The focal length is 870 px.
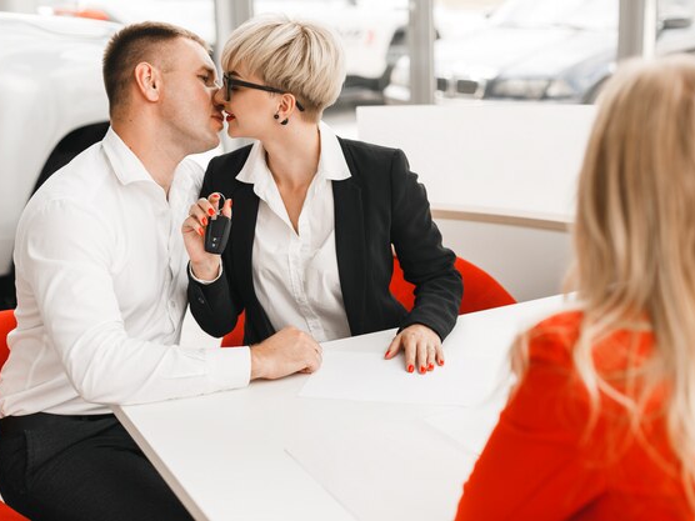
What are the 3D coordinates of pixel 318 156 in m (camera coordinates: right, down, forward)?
(-0.07, -0.25, 2.07)

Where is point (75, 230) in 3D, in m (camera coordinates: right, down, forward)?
(-0.51, -0.06, 1.64)

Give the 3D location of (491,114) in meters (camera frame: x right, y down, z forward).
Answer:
(0.54, -0.55, 3.25)

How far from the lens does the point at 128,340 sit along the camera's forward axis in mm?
1566

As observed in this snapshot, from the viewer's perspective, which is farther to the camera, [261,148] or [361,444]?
[261,148]

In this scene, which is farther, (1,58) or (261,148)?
(1,58)

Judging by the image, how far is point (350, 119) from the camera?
5816mm

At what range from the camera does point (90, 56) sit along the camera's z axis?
3.68m

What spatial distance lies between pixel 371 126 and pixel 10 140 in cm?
143

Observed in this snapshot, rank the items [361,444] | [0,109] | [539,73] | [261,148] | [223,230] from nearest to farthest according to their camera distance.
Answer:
[361,444] < [223,230] < [261,148] < [0,109] < [539,73]

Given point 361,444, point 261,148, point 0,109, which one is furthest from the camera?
point 0,109

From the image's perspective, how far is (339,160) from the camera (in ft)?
6.67

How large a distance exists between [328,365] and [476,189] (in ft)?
6.18

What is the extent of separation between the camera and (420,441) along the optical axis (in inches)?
51.6

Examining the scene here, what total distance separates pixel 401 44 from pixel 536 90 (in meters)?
0.96

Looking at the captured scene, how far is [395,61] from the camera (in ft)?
16.6

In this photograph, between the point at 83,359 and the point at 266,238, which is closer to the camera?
the point at 83,359

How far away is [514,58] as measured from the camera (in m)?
4.43

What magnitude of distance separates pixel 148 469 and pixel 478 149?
6.81 feet

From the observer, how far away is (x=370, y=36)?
5.21 meters

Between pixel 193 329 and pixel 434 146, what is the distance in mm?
1336

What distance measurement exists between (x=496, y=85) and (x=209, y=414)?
346 cm

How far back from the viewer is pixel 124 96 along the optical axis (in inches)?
76.1
